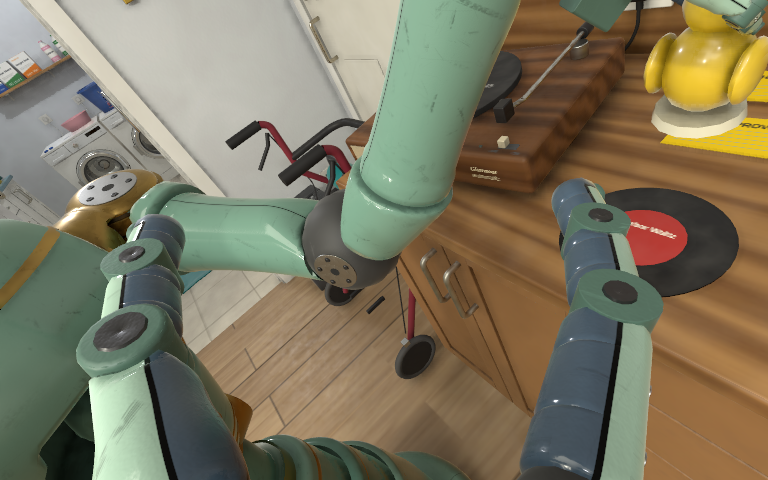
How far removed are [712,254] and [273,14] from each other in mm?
1761

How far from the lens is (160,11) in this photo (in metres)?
1.410

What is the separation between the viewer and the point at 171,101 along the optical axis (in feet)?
5.013

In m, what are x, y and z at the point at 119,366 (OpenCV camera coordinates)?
(-0.037, 0.018, 0.054)

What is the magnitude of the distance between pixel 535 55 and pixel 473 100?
24.81 inches

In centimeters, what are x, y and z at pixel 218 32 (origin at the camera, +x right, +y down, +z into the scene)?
(-66.4, -83.3, 153.5)

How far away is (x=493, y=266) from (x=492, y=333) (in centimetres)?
33.3

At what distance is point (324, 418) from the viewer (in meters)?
1.443

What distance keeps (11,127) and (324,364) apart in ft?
14.695

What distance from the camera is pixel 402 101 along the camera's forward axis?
20.8 centimetres

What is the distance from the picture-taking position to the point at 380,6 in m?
1.199

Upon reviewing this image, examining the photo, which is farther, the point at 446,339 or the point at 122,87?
the point at 122,87

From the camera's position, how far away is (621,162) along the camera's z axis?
1.804 feet

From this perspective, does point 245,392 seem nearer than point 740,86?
No

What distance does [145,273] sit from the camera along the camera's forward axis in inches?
2.79

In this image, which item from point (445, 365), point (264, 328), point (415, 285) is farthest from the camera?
point (264, 328)

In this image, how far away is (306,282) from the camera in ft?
6.739

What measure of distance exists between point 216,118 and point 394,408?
4.529ft

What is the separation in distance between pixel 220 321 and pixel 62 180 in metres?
3.564

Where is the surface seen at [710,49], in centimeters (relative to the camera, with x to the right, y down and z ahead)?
(20.2, -11.8, 23.7)

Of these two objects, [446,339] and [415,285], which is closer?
[415,285]

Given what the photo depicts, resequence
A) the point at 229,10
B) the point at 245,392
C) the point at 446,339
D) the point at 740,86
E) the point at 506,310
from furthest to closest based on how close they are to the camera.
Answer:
the point at 245,392
the point at 229,10
the point at 446,339
the point at 506,310
the point at 740,86

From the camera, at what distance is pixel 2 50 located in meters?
3.639
